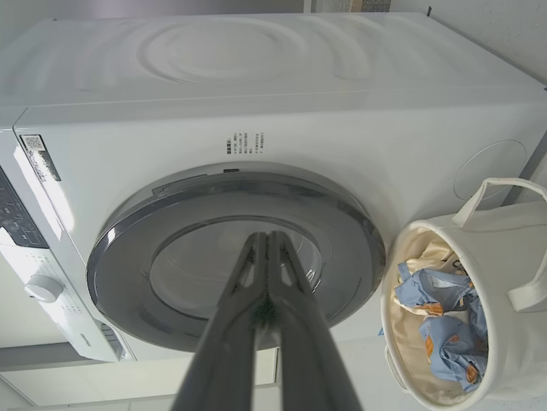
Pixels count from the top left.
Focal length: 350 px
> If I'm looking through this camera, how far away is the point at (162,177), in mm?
444 mm
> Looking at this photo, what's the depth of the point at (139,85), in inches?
17.6 in
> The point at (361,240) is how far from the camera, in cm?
51.7 cm
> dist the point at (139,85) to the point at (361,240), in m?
0.381 m
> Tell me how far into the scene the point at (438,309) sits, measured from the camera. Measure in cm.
50.2 cm
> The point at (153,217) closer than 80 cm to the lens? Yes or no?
yes
